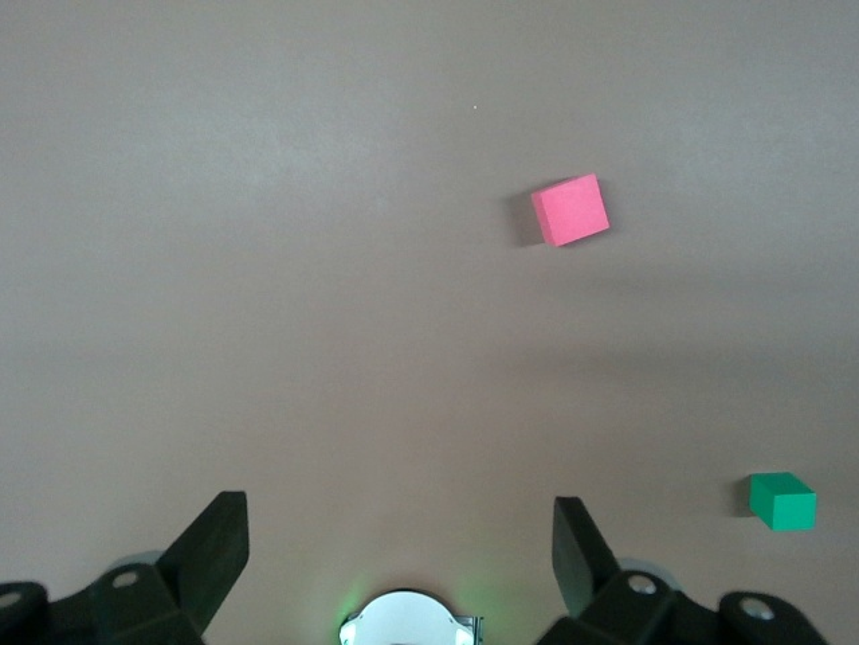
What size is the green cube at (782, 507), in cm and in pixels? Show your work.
Real size ≈ 6.9 cm
Edge pixels: (782, 473), (782, 530)
Size in the image = 530 − 473 = 57 px
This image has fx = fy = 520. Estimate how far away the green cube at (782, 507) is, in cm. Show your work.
Distance = focal length × real size ÷ size in the image = 520 × 6.9 ÷ 57 = 62.9 cm
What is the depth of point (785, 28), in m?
0.545
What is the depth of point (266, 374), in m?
0.656
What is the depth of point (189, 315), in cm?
64.1
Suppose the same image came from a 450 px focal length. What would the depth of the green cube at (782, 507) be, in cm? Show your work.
Distance = focal length × real size ÷ size in the image = 450 × 6.9 ÷ 57 = 54.5 cm
